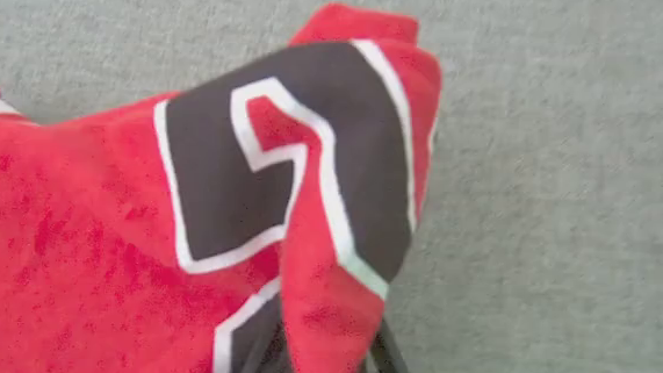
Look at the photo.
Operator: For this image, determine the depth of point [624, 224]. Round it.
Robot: That's 15 cm.
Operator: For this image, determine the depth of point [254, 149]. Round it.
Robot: That's 9 cm.
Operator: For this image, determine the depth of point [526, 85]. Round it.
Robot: That's 17 cm.
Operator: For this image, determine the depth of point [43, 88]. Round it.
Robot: That's 18 cm.
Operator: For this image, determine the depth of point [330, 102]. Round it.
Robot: That's 9 cm.
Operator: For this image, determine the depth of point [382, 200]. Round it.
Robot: That's 8 cm.
